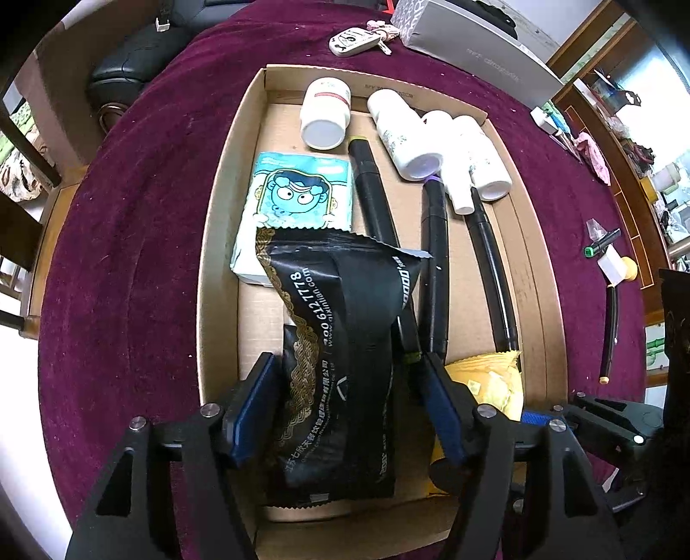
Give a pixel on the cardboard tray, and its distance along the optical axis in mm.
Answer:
[216, 259], 103 mm

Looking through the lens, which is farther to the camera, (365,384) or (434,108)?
(434,108)

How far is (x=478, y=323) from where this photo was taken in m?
0.157

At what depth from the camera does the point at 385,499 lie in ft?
0.381

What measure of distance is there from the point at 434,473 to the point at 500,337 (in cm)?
9.7

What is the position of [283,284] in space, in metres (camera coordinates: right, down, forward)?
(-0.022, -0.003, 0.092)

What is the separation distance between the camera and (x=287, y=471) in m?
0.084

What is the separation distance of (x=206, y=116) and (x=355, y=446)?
0.224 m

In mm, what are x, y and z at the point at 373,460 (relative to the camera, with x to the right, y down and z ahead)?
(11, 70, 93)

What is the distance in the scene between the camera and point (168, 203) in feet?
0.411

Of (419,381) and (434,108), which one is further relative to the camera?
(434,108)

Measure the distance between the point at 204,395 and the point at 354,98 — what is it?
223 millimetres

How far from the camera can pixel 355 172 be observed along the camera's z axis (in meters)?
0.153

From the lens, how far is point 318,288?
0.090 m

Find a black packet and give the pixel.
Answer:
[345, 345]

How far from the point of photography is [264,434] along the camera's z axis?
84 mm

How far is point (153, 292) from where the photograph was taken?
11.3cm

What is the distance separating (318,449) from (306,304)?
5.4 cm

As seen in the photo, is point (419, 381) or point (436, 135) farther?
point (436, 135)
